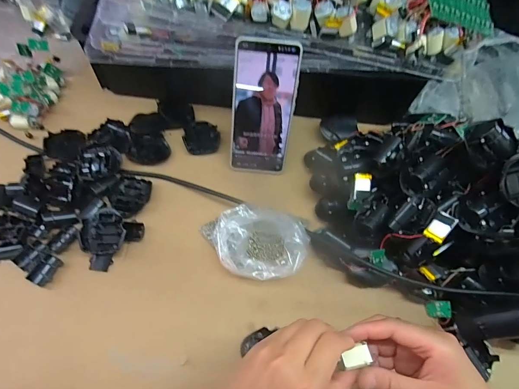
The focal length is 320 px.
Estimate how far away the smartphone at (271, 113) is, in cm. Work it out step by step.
Edges: (269, 38), (260, 171)
Physical size across the line of sight ≈ 17.4 cm
Size in pixels = √((269 - 260)² + (171 - 38)²) = 133 px
Depth = focal length · physical size / size in pixels = 320 · 17.4 / 133 = 41.9 cm
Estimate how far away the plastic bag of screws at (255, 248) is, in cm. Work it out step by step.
Edges: (201, 229), (309, 252)
Physical size across the line of sight ≈ 13.6 cm
Size in pixels = √((309 - 201)² + (252 - 229)²) = 110 px
Depth = focal length · physical size / size in pixels = 320 · 13.6 / 110 = 39.6 cm
